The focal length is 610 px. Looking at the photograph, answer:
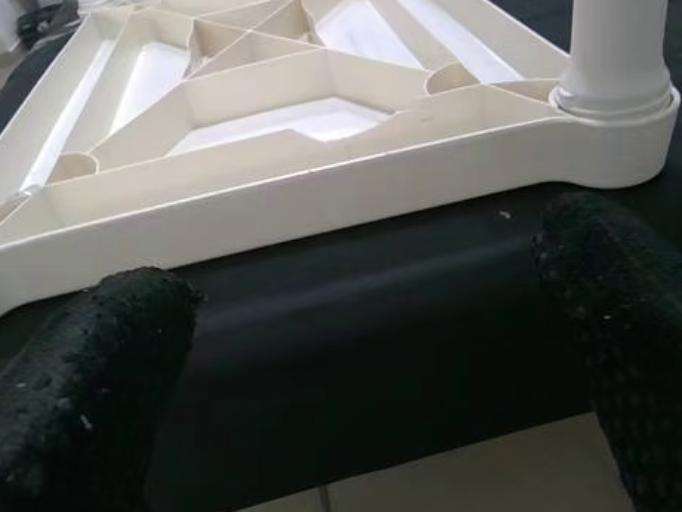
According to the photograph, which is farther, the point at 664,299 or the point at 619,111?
the point at 619,111

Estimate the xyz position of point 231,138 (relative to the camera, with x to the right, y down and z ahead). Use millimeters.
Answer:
(-73, -78, 392)

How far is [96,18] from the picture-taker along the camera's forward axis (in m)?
0.633

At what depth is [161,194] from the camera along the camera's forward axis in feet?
1.013

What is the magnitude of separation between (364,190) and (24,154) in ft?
0.812

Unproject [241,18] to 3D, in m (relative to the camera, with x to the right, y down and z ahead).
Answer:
(-0.090, -0.214, 0.528)

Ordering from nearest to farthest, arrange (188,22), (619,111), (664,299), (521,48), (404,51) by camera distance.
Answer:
(664,299), (619,111), (521,48), (404,51), (188,22)

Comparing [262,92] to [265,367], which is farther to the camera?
[262,92]

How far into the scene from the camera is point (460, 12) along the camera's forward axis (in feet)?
1.518

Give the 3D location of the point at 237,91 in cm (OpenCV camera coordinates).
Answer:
(-7.2, -11.4, 40.7)

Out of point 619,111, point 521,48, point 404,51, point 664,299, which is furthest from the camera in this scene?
point 404,51

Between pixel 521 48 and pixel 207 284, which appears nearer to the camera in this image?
pixel 207 284

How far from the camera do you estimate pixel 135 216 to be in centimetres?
26.7

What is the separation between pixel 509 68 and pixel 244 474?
0.292m

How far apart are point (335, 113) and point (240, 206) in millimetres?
144

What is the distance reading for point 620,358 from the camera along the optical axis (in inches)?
3.05

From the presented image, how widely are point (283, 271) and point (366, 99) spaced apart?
0.162m

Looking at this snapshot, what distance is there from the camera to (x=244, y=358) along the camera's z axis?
25.5 centimetres

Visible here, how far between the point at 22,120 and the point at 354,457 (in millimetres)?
317

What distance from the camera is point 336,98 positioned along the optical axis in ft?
1.340

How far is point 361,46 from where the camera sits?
0.470m

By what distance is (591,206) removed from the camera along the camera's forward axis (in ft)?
0.290

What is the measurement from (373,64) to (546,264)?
29.7 cm
